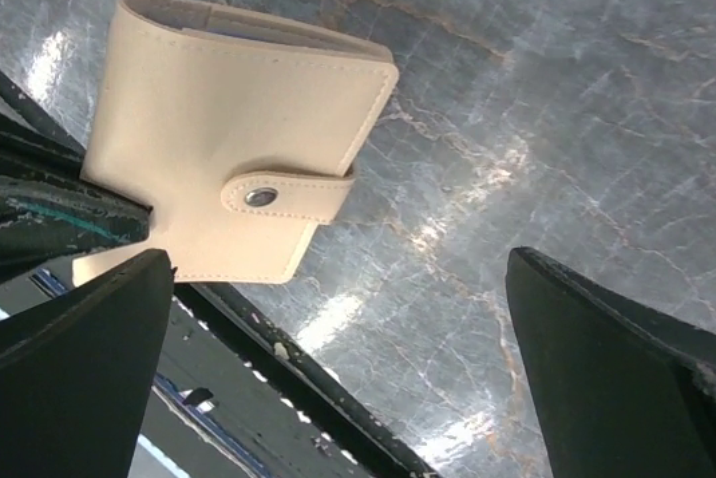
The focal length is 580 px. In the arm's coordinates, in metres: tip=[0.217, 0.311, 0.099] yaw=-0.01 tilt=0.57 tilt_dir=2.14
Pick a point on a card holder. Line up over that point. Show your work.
Card holder: pixel (245, 94)
Going straight down, the gripper lands at: (419, 147)
Gap right in the picture: about -0.028 m
Gap up in the picture: about 0.040 m
Picture right, in the arm's axes = (cos(yaw), sin(yaw)) = (cos(-0.01), sin(-0.01)) = (1.000, -0.010)
Picture up, in the arm's axes = (-sin(yaw), cos(yaw)) = (0.010, 1.000)
Move = gap right * picture right + gap up * picture up = -0.028 * (1.000, -0.010) + 0.040 * (0.010, 1.000) = (-0.028, 0.040) m
Target = tip + move = (0.217, 0.311) + (-0.028, 0.040) = (0.189, 0.351) m
Length of the move = sqrt((-0.028)^2 + 0.040^2) = 0.049 m
Lined up already (within 0.02 m)? 0.049 >= 0.02, so no
